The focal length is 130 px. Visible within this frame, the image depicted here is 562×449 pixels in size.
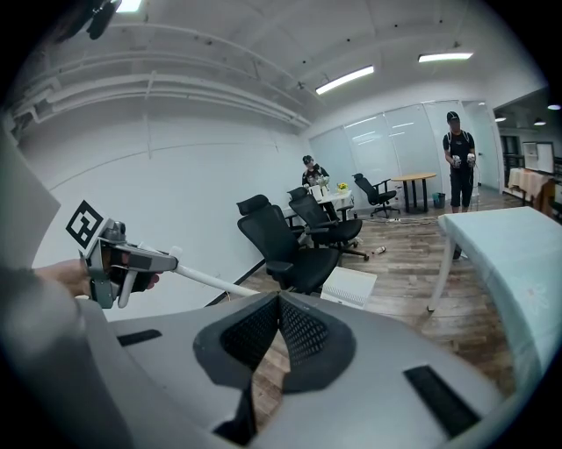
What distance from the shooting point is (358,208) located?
3236mm

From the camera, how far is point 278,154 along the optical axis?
2.693m

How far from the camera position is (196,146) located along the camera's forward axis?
1446 mm

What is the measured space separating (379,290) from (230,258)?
1826 mm

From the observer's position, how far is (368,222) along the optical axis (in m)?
2.399

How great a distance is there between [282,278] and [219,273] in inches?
44.47

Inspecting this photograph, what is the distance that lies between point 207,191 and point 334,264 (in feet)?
5.537

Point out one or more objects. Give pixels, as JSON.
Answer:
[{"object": "white appliance", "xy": [349, 287]}]

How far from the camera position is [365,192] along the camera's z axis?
2.521 meters

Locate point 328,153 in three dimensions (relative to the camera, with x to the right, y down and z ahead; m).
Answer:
(1.285, -1.962, 3.162)

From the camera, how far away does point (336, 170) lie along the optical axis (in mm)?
3214

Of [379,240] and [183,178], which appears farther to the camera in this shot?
[379,240]

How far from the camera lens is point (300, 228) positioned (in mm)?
2051

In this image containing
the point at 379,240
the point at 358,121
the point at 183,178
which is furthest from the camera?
the point at 358,121

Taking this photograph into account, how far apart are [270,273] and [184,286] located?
1108mm

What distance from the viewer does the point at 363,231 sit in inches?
83.92

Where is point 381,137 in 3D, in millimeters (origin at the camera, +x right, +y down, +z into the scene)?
(2331, -2088, 2277)
